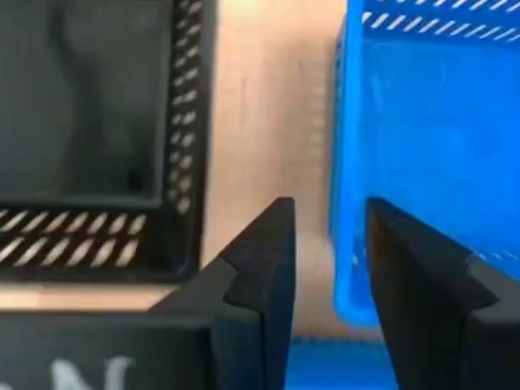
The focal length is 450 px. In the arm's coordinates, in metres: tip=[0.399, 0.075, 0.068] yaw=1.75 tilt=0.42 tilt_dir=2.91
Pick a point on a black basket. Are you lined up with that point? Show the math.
Black basket: at (17, 96)
Where the gripper would land: (272, 202)
Offset right in the picture ≈ -0.095 m
Offset up in the picture ≈ 0.041 m
Picture right, in the arm's axes = (cos(yaw), sin(yaw)) = (cos(1.75), sin(1.75)) = (-0.178, 0.984)
Picture up, in the arm's axes = (-sin(yaw), cos(yaw)) = (-0.984, -0.178)
Move = offset right × picture right + offset up × picture up = -0.095 × (-0.178, 0.984) + 0.041 × (-0.984, -0.178) = (-0.023, -0.101) m
New position = tip + move = (0.399, 0.075) + (-0.023, -0.101) = (0.376, -0.026) m
Distance to move = √((-0.023)² + (-0.101)²) = 0.104 m
Lined up (within 0.02 m)? 0.104 ≥ 0.02, so no
